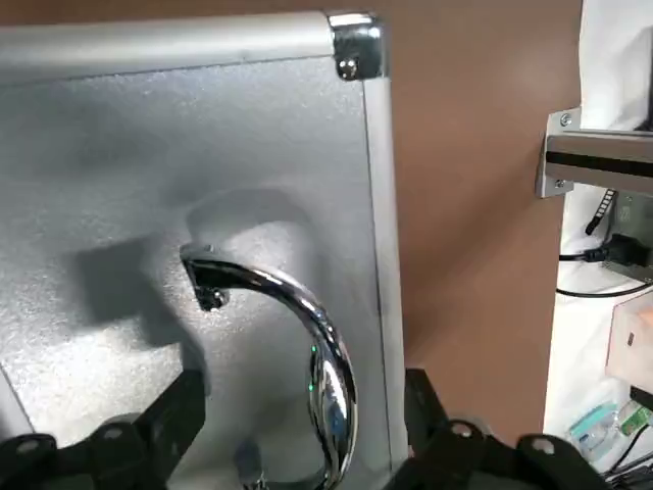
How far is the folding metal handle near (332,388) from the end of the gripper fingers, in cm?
Approximately 1.5 centimeters.
